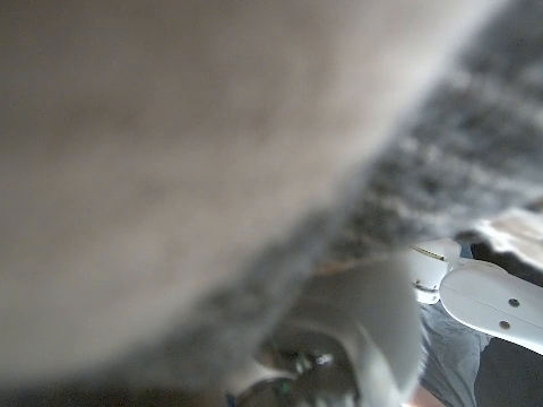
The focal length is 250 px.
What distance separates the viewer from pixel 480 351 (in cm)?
104.3

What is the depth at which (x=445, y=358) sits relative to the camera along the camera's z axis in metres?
1.053

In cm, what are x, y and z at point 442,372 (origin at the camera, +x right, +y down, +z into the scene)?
(68.3, 63.1, 106.2)

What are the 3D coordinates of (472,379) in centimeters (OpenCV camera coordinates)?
(78.8, 64.5, 105.5)

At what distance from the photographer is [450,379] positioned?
105.2 centimetres

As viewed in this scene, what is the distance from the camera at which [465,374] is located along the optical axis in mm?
1043

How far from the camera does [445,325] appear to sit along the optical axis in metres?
1.047

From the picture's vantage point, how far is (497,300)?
1.106 ft

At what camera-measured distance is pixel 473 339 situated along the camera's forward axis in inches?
40.03

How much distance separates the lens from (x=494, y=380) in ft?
4.683

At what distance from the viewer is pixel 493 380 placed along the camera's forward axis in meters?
1.429
